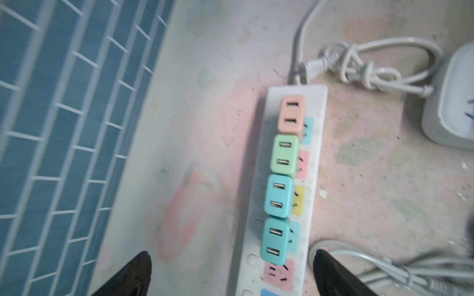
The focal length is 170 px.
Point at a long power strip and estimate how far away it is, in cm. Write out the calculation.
Position in the image: (265, 279)
Edge pixels: (252, 186), (314, 194)
Size in the image = sqrt((314 - 252)^2 + (194 - 186)^2) = 63 px
Real size: about 7.8 cm
Depth = focal length * real size / size in the image = 170 * 7.8 / 63 = 21.0 cm
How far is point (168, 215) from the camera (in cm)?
31.7
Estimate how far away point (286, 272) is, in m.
0.199
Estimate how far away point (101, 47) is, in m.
0.326
